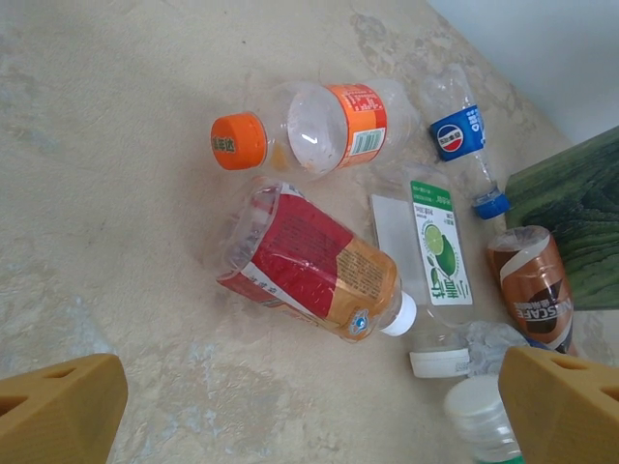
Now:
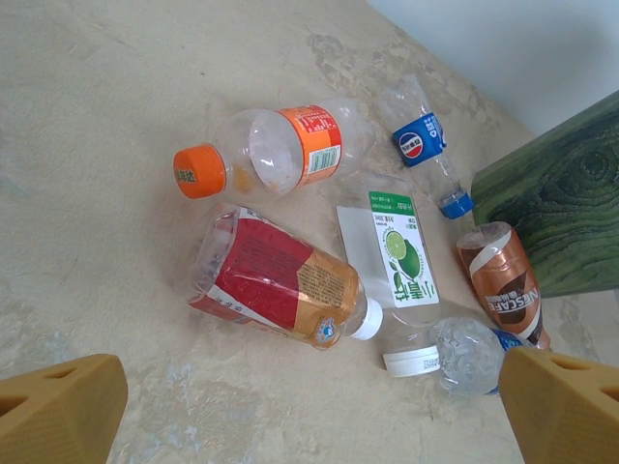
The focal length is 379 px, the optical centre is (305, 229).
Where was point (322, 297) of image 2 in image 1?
[360, 286]
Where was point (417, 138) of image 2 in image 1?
[457, 131]
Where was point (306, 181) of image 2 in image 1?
[346, 163]
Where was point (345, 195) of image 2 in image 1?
[380, 184]
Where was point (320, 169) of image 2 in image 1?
[362, 152]
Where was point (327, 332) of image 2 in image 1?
[360, 323]
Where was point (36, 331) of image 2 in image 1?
[57, 294]
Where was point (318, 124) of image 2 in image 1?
[365, 103]
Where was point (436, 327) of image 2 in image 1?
[468, 329]
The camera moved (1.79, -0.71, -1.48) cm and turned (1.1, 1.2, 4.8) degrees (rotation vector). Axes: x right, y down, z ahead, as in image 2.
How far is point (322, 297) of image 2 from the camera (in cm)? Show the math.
Same point in image 1: (360, 286)
Lens distortion: small
Without the rotation = (360, 286) rotated by (-1.1, -1.2, -4.8) degrees = (357, 289)
Disparity in x = 357 - 322 = 35 px
Pixels from centre = 357 - 305 = 52 px
Depth = (focal length × move right - pixels from centre × move ahead) / disparity = (379 × 1.79 - 52 × (-1.48)) / 35 = (678.41 - (-76.96)) / 35 = 755.37 / 35 = 21.6 cm
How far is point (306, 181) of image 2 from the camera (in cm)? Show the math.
Same point in image 1: (346, 163)
Lens distortion: small
Without the rotation = (346, 163) rotated by (-1.1, -1.2, -4.8) degrees = (333, 168)
Disparity in x = 333 - 306 = 27 px
Pixels from centre = 333 - 305 = 28 px
Depth = (focal length × move right - pixels from centre × move ahead) / disparity = (379 × 1.79 - 28 × (-1.48)) / 27 = (678.41 - (-41.44)) / 27 = 719.85 / 27 = 26.7 cm
